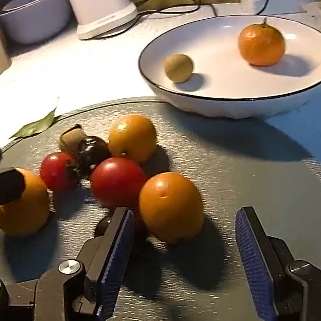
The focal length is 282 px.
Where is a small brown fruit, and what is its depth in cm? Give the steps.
Position in the image: (179, 67)
Endpoints: (163, 69), (193, 69)
Size in pixels = 193 - 163 = 30 px
True size: about 2.5 cm
Distance = focal length * true size / size in pixels = 282 * 2.5 / 30 = 23.5 cm
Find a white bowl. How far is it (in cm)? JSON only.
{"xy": [302, 97], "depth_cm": 17.5}
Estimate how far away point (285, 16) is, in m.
0.35
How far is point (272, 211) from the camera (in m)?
0.15
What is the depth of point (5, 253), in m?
0.15
